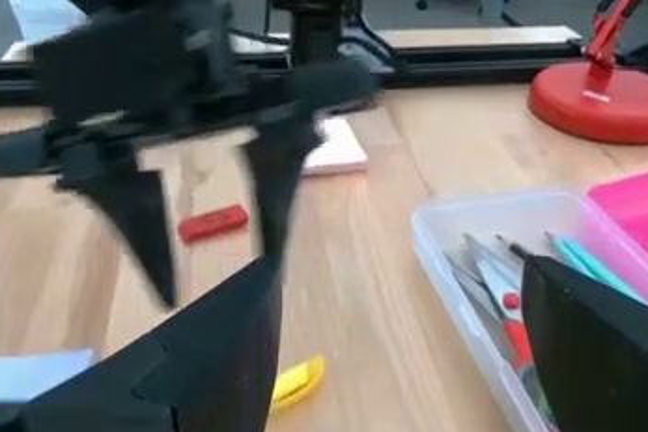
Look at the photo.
**Is the tool tip left of the red eraser at pixel 225,219? (Y/N)**
N.

**what's the forward distance to the red eraser at pixel 225,219 from the fingertips along the gripper's axis**
12.0 in.

